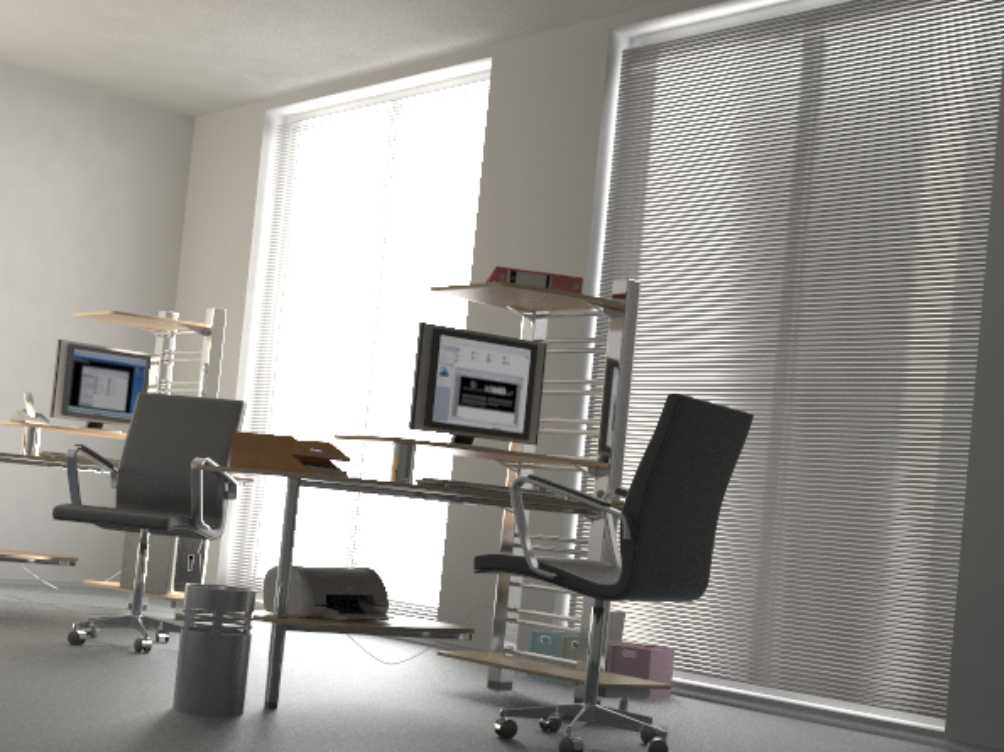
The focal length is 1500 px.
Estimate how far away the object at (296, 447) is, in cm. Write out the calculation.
Edge pixels: (231, 456), (349, 456)
True span ≈ 38.0 cm
Apparent span = 349 - 231 = 118 px
Distance from the camera = focal length * true span / apparent span = 1500 * 38.0 / 118 = 483.1 cm
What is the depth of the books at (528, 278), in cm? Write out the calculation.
Edge pixels: (490, 273), (582, 286)
True span ≈ 34.2 cm
Apparent span = sqrt((582 - 490)^2 + (286 - 273)^2) = 93 px
Distance from the camera = focal length * true span / apparent span = 1500 * 34.2 / 93 = 551.6 cm
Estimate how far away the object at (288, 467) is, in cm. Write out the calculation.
Edge pixels: (229, 463), (336, 466)
True span ≈ 34.6 cm
Apparent span = sqrt((336 - 229)^2 + (466 - 463)^2) = 107 px
Distance from the camera = focal length * true span / apparent span = 1500 * 34.6 / 107 = 485.0 cm
